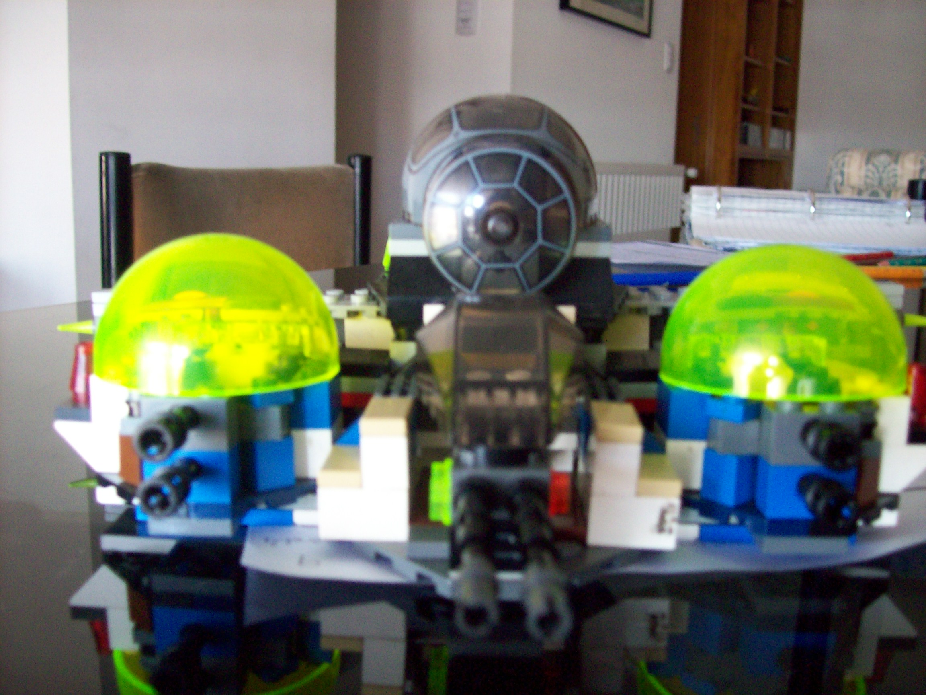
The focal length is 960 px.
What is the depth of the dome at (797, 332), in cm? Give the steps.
Opposite edges: (664, 332), (905, 341)
Real size ≈ 4.9 cm
Size in pixels = √((905 − 664)² + (341 − 332)²) = 241 px
Distance = focal length × real size ÷ size in pixels = 960 × 4.9 ÷ 241 = 19.5 cm
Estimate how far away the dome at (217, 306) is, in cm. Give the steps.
Opposite edges: (95, 333), (337, 333)
Real size ≈ 4.9 cm
Size in pixels = 337 − 95 = 242 px
Distance = focal length × real size ÷ size in pixels = 960 × 4.9 ÷ 242 = 19.4 cm
